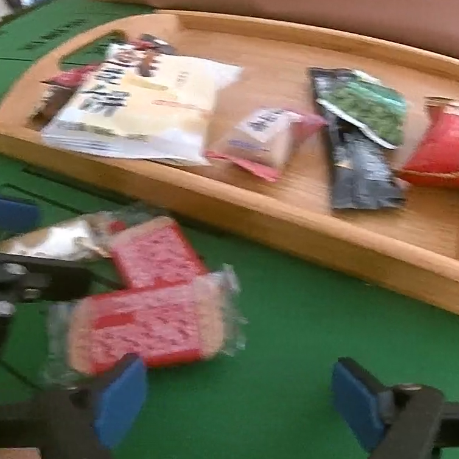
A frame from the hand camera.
The longest visible dimension of the red-printed cracker packet located at <177, 322> is 7.2 centimeters.
In camera coordinates, the red-printed cracker packet located at <177, 322> has a depth of 17.6 centimeters.
